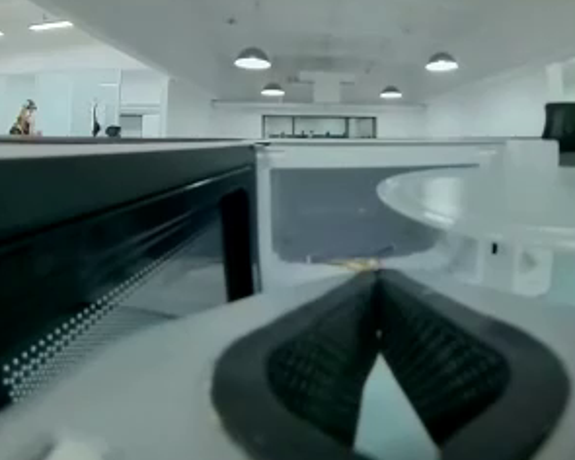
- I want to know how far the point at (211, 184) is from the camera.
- 25.7 centimeters.
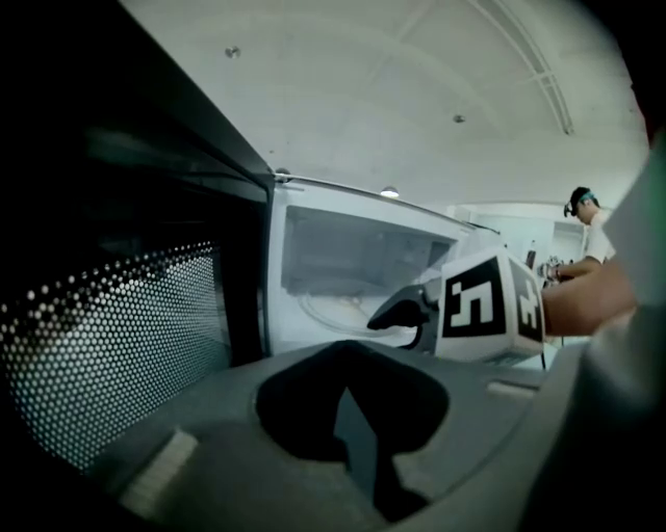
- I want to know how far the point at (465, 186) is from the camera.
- 284.7 centimeters.
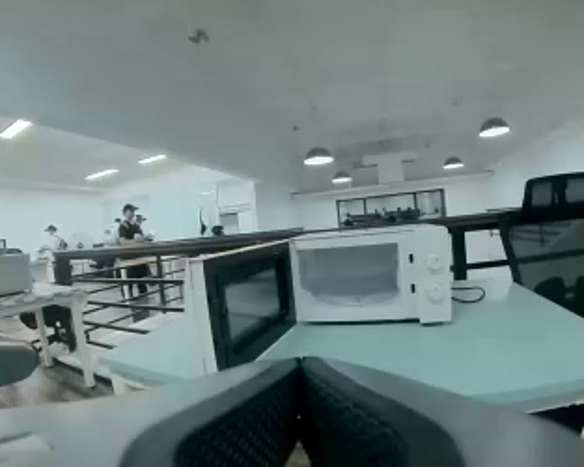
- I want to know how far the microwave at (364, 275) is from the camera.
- 83.5 centimeters.
